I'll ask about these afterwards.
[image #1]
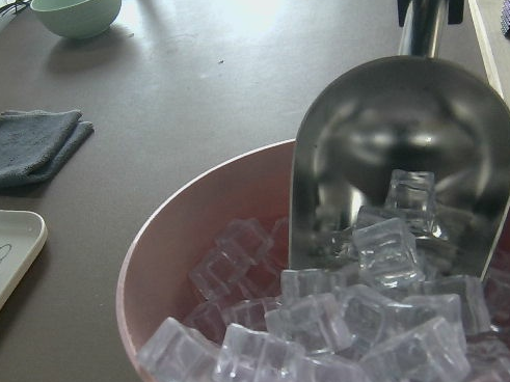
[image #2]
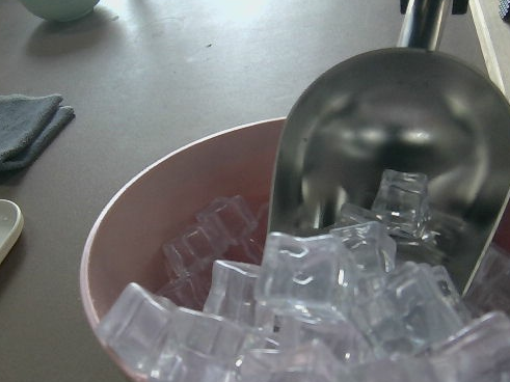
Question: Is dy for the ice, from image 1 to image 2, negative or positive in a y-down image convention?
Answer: positive

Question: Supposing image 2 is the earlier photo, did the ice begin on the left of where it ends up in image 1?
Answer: yes

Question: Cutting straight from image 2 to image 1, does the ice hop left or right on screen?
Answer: right

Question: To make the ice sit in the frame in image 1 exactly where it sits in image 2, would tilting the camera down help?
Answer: no

